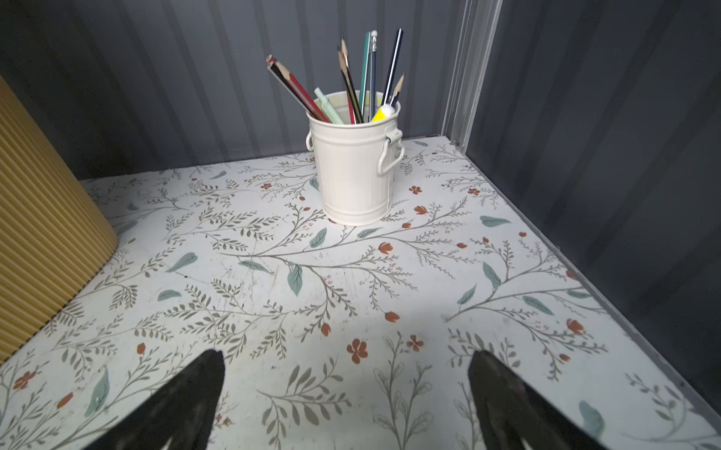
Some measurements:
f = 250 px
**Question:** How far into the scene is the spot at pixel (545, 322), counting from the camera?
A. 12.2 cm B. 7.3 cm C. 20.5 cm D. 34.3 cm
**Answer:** C

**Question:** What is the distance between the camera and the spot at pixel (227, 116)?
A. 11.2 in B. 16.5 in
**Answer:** B

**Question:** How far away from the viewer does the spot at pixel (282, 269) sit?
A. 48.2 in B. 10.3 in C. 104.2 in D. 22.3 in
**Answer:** B

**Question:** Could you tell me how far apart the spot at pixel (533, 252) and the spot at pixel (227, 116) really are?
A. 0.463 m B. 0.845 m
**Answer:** A

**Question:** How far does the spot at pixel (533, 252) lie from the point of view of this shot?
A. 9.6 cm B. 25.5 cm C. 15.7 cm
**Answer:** B

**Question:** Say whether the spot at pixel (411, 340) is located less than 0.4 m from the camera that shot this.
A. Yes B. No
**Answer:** A

